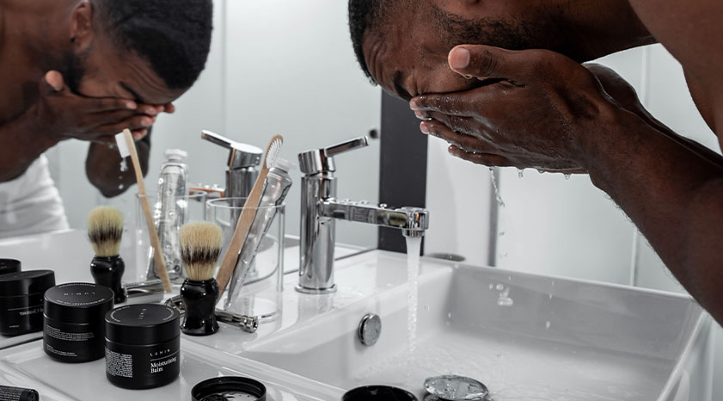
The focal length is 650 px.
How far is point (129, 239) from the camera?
1006 mm

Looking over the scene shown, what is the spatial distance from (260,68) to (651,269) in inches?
33.0

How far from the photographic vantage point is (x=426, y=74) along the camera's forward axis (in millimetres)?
738

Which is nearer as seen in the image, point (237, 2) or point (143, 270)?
point (143, 270)

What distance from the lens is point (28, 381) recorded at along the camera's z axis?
25.4 inches

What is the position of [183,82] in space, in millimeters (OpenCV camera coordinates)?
(-311, -206, 1111)

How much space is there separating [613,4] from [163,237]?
0.71 metres

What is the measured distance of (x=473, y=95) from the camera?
682 millimetres

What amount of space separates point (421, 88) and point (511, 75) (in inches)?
6.3

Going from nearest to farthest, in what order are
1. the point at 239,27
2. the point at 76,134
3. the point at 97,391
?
the point at 97,391
the point at 76,134
the point at 239,27

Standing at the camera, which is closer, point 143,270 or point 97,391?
point 97,391

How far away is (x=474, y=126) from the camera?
73 centimetres

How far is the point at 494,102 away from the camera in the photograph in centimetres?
66

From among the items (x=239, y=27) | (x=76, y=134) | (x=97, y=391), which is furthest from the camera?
(x=239, y=27)

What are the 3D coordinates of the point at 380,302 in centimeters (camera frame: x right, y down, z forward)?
(3, 16, 104)

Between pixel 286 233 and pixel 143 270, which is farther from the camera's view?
pixel 286 233

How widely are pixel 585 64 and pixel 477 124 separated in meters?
0.28

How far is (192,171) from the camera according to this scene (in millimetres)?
1148

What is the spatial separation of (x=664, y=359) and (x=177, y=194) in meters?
0.82

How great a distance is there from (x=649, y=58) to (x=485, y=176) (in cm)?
37

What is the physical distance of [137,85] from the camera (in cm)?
101

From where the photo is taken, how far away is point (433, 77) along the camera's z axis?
73cm

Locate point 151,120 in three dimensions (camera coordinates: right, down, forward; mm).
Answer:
(-350, -134, 1063)
